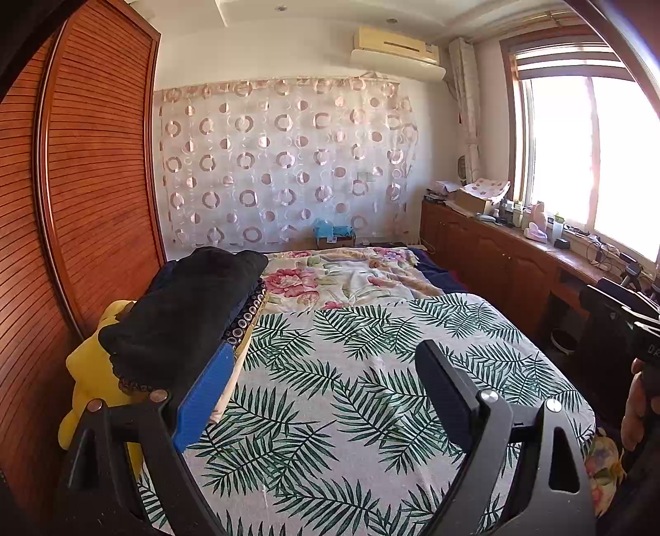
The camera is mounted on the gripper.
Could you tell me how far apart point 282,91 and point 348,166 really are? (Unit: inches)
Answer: approximately 33 in
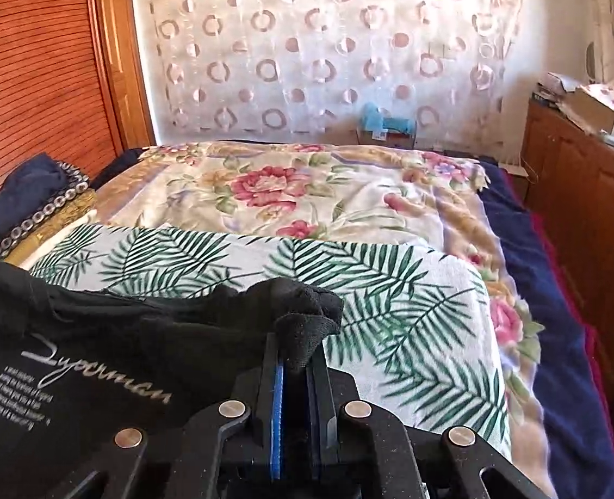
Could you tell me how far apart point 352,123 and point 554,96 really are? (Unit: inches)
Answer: approximately 47 in
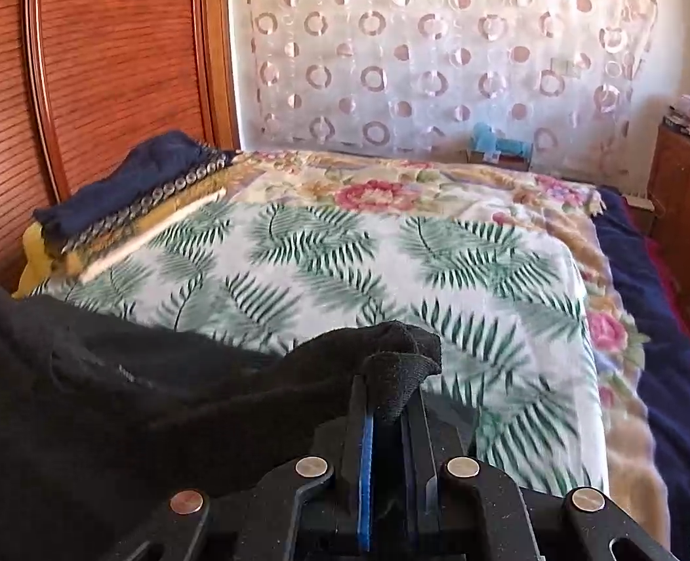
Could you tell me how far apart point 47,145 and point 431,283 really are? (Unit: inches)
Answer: approximately 36 in
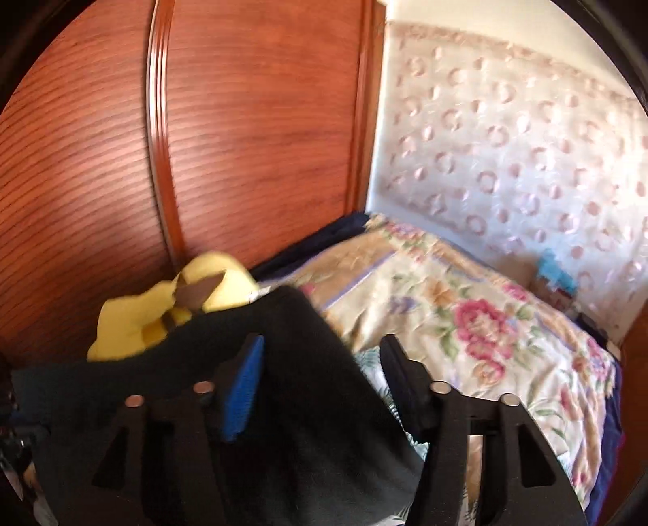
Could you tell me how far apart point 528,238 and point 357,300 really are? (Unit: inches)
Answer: approximately 46 in
